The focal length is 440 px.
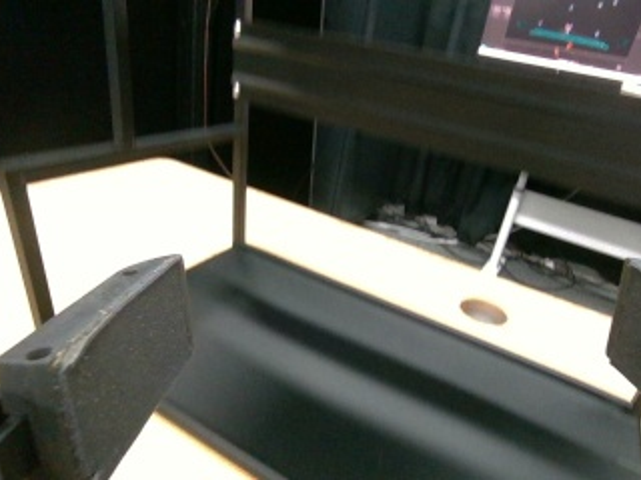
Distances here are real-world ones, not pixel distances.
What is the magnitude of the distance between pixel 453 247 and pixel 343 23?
1.338 metres

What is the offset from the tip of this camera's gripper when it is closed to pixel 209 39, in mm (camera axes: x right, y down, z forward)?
(-348, -611, 1227)

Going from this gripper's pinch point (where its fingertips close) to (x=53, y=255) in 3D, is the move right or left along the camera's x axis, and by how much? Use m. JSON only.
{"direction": "left", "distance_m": 0.284}

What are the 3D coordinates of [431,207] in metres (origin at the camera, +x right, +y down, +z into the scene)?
(0.668, -0.197, 2.553)

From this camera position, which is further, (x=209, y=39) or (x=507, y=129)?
(x=209, y=39)

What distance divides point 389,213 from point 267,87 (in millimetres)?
2347

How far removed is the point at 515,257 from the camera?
225.0 cm

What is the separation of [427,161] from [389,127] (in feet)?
7.498

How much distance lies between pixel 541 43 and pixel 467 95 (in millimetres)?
1779

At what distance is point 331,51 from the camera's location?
0.995 ft

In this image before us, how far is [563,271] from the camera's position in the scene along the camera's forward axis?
211.5cm

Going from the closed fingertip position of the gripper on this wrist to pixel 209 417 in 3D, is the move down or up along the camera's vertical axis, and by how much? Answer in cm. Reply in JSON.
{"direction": "down", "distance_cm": 11.1}

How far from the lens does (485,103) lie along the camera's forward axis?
0.840 feet

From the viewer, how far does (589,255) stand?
6.784 feet

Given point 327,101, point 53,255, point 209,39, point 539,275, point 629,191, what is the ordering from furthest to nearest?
point 539,275, point 209,39, point 53,255, point 327,101, point 629,191

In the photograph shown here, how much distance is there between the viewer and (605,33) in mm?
1539

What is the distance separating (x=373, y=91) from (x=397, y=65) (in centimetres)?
2.3

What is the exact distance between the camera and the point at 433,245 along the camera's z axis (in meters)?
2.317

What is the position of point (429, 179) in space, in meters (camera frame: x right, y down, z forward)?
(0.645, -0.359, 2.512)

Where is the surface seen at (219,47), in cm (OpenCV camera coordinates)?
(-30.5, -59.2, 136.1)

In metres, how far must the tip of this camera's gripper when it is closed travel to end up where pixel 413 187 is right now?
2.527

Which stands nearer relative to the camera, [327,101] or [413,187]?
[327,101]

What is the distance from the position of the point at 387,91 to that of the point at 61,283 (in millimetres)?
341

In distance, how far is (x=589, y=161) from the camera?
0.233m

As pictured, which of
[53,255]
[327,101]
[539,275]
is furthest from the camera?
[539,275]

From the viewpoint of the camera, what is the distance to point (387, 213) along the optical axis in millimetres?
2633
